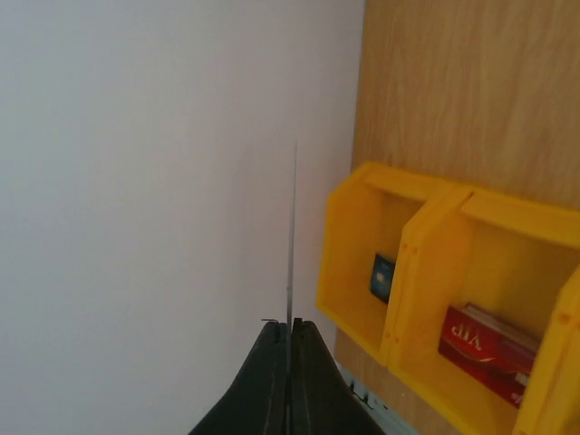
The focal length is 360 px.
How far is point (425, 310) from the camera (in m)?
0.333
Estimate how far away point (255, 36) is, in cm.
37.3
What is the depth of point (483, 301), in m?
0.328
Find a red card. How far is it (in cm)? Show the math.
Position in the image: (485, 340)
Opposite edges: (472, 376), (503, 322)
Size in pixels = √((503 − 472)² + (376 − 322)²) = 62 px
Actual size ≈ 5.8 cm
Depth = focal length × actual size / size in pixels = 360 × 5.8 / 62 = 33.7 cm
